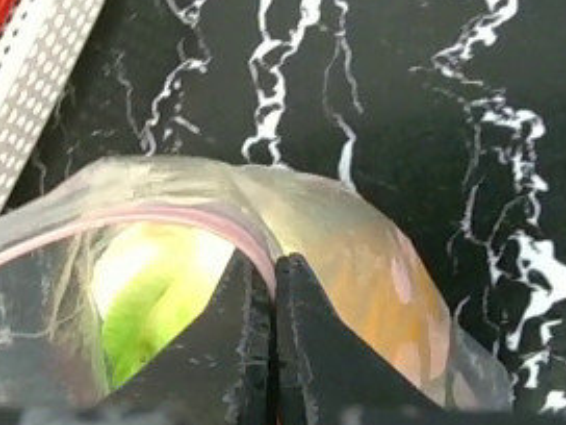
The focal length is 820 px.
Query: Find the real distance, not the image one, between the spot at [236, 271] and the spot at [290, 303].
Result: They're about 19 mm apart.
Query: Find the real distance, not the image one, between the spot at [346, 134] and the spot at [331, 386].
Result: They're about 364 mm apart.
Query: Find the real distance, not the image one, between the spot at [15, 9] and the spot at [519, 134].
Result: They're about 312 mm apart.
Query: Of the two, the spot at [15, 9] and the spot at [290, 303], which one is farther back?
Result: The spot at [15, 9], by depth.
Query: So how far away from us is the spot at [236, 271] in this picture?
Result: The spot at [236, 271] sits about 134 mm away.
